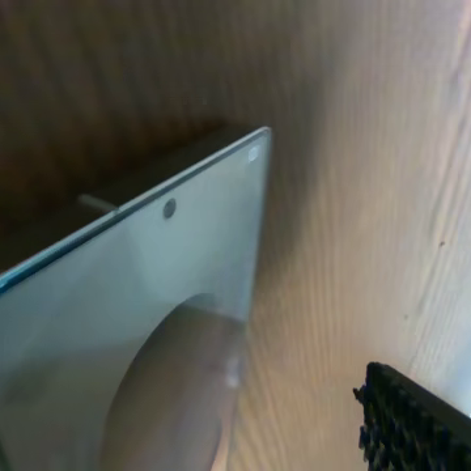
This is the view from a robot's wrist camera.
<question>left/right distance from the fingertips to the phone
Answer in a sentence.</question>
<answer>It's 0.022 m to the left.</answer>
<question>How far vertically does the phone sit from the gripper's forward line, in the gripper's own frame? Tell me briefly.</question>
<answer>Should be 0.024 m up.</answer>
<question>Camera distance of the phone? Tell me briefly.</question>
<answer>Estimated at 0.074 m.</answer>
